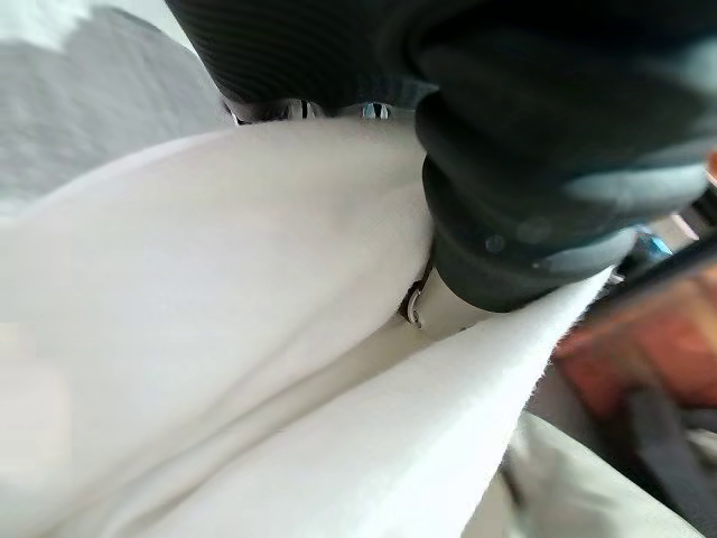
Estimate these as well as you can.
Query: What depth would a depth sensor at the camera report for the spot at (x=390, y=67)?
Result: 0.06 m.
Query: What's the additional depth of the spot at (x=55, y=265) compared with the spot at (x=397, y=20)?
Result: 0.05 m.
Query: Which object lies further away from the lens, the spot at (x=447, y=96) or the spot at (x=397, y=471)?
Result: The spot at (x=397, y=471).
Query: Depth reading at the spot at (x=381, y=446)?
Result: 0.09 m.
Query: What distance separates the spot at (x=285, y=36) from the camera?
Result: 0.07 m.
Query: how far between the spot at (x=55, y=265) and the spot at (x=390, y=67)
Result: 0.10 m.
